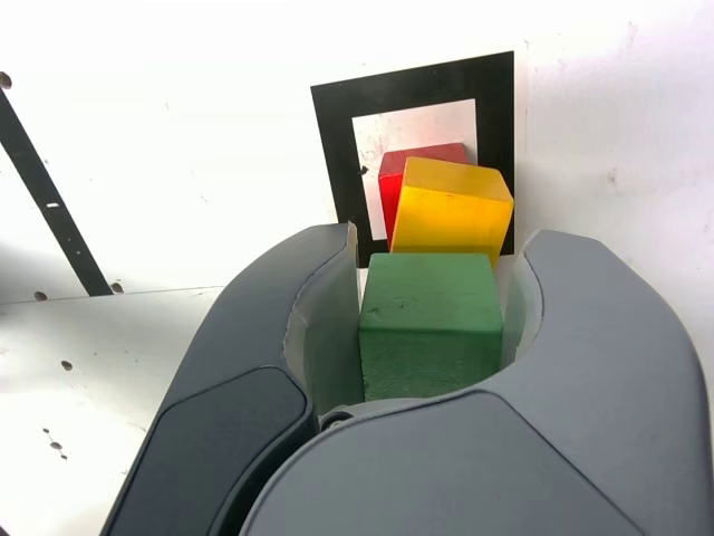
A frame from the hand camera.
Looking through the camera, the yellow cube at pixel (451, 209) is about 16 cm away.
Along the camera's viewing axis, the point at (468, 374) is 12 cm out.
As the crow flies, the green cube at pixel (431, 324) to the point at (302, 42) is 16 cm.
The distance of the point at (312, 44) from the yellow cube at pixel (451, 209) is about 11 cm.
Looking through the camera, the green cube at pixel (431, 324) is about 12 cm away.
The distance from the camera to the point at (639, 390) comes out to 6 cm.
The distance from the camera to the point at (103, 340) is 33 cm.
